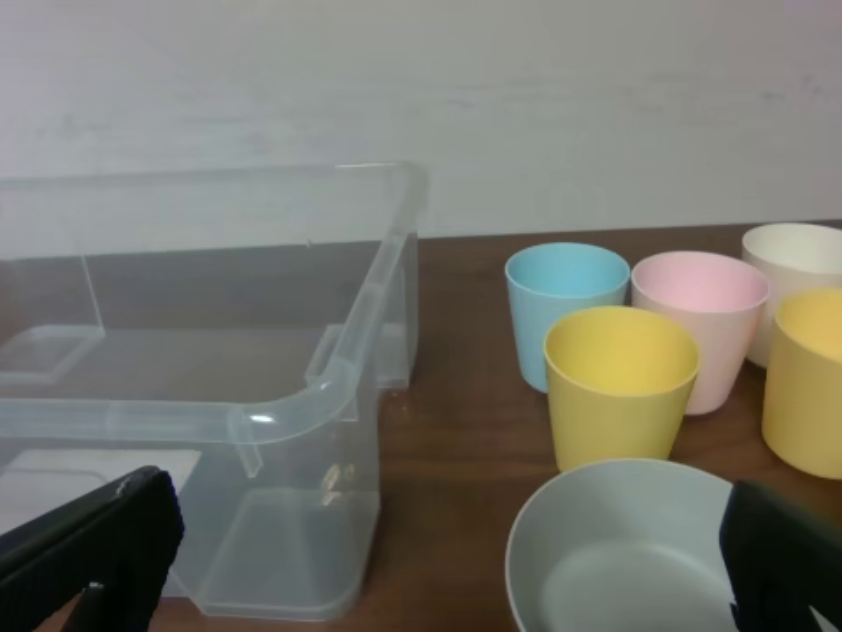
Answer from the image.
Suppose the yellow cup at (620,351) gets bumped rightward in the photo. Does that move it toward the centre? No
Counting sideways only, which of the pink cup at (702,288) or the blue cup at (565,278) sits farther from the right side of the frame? The blue cup
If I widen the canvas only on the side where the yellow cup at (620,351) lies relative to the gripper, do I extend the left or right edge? Right
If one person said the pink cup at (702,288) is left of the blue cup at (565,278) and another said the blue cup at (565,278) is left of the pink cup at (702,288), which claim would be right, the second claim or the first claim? The second claim
